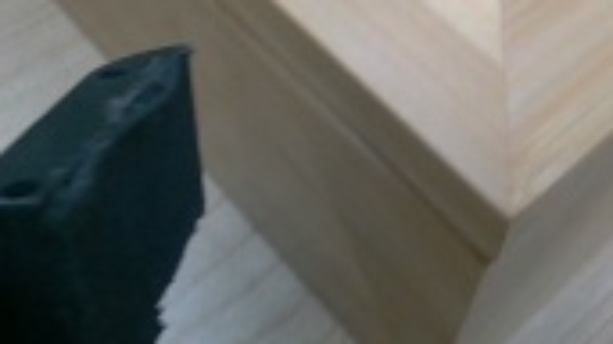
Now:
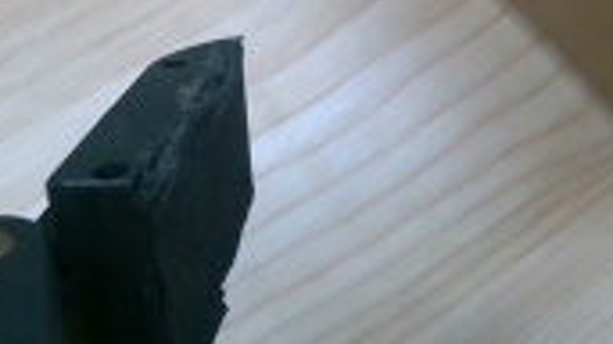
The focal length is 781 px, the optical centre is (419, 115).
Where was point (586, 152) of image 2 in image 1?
out of view
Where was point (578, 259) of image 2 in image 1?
out of view
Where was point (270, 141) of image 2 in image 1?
out of view
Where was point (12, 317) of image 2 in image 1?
on the gripper
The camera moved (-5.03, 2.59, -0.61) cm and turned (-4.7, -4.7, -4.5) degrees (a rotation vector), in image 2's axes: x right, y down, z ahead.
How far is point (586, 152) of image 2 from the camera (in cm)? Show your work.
Match in image 1: out of view, so can't triangulate
Depth by eye ≈ 16.7 cm
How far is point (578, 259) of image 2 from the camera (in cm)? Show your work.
Match in image 1: out of view, so can't triangulate
Depth by eye ≈ 15.6 cm
